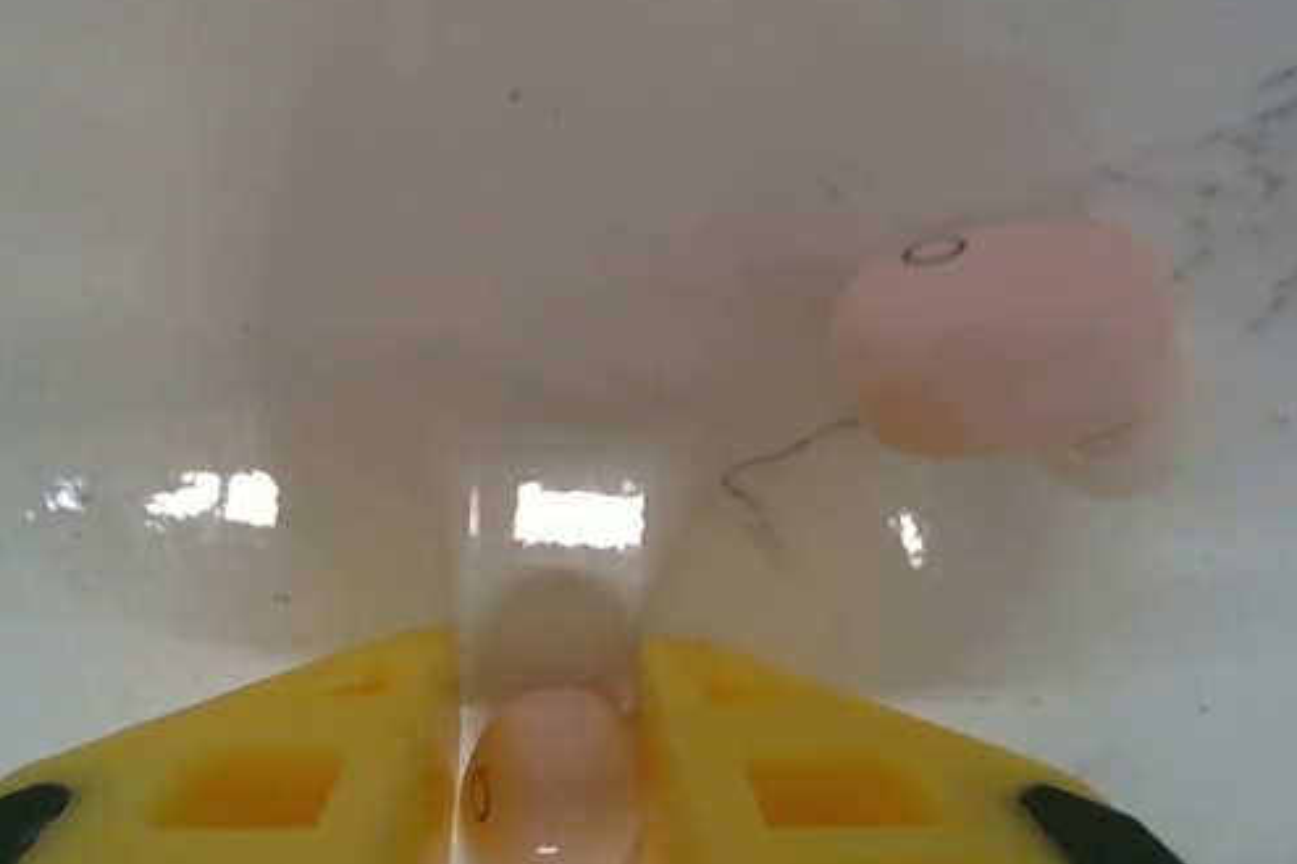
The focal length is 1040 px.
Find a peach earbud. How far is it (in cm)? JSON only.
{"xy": [1025, 334], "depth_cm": 6.6}
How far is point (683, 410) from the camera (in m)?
0.081
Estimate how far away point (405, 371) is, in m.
0.081
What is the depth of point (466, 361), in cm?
8.1
